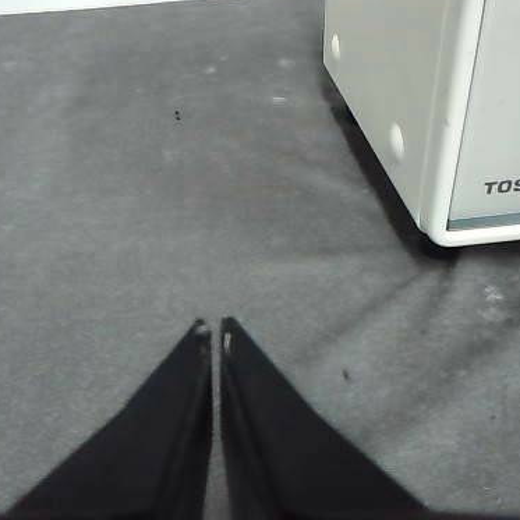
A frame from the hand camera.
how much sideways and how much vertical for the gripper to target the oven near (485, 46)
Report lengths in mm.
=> Correction is 96 mm right and 39 mm up.
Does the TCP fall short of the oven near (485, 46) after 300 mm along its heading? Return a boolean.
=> False
